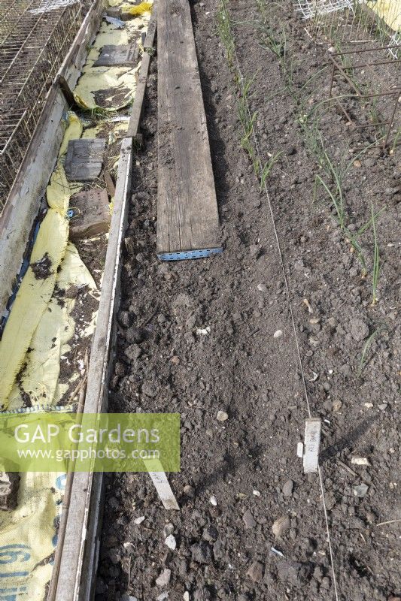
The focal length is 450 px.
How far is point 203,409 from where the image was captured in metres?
2.18

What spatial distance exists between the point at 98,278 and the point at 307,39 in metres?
3.43

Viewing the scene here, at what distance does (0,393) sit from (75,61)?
3.92 meters

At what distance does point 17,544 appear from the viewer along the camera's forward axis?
196cm

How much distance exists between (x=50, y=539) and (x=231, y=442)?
3.00 feet

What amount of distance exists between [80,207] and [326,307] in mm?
2078

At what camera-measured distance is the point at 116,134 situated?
414 centimetres

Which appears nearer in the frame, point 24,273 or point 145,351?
point 145,351

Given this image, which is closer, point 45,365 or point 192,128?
point 45,365

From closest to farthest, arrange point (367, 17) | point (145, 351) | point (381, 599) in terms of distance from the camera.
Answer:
point (381, 599) < point (145, 351) < point (367, 17)

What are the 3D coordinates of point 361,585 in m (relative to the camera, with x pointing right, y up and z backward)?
(0.59, -1.05, -1.64)

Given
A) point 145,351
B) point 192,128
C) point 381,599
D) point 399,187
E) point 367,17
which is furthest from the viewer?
point 367,17

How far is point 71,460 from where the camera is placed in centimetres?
203

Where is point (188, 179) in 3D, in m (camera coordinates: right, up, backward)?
(-0.09, 0.90, -3.29)

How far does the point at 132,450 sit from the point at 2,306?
1333 millimetres

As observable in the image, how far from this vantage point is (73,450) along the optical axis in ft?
6.82

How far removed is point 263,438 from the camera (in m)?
2.07

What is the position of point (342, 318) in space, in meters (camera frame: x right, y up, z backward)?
(0.75, -0.10, -2.36)

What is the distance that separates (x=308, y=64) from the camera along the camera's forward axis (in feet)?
13.6

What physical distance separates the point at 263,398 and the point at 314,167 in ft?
5.92

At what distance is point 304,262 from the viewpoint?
266 cm

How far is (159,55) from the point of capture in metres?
4.69
